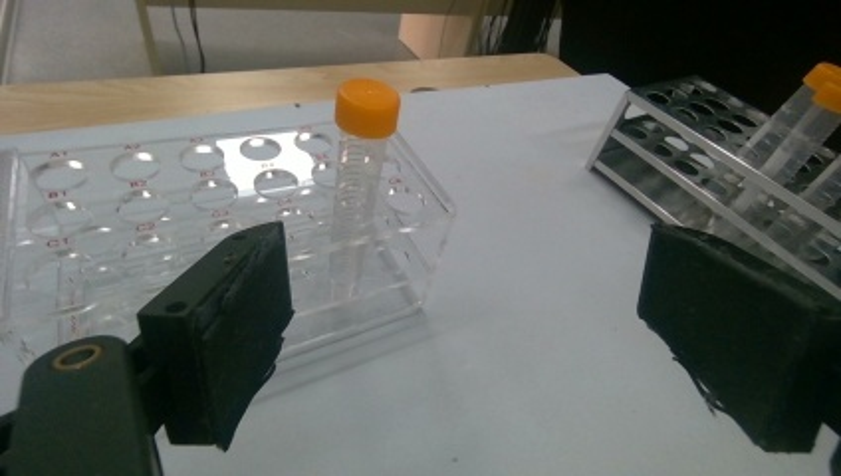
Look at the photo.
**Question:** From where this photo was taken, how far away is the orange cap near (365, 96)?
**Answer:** 5.4 inches

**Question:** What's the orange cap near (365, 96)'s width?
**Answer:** 0.8 inches

